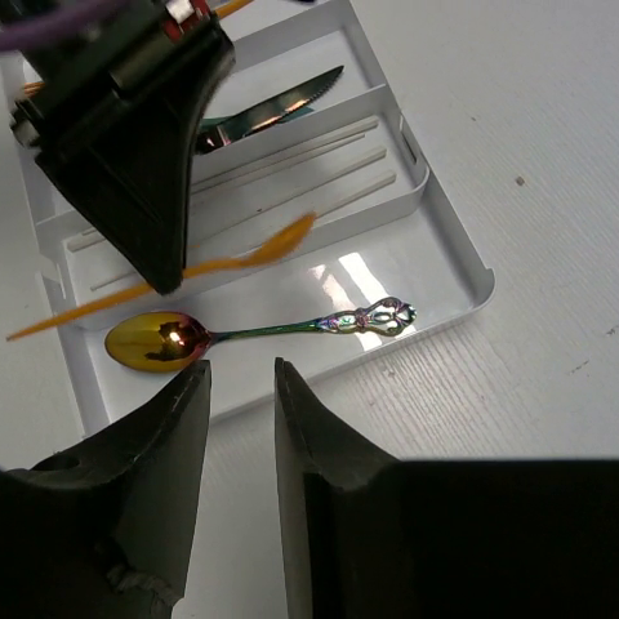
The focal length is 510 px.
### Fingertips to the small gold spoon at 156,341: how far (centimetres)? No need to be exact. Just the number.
19

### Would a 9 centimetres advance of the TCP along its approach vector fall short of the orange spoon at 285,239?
Yep.

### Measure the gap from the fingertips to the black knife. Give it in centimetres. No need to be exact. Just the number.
28

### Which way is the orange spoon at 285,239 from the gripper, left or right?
right

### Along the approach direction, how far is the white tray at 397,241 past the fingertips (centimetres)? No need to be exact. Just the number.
18

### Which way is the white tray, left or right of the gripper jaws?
right

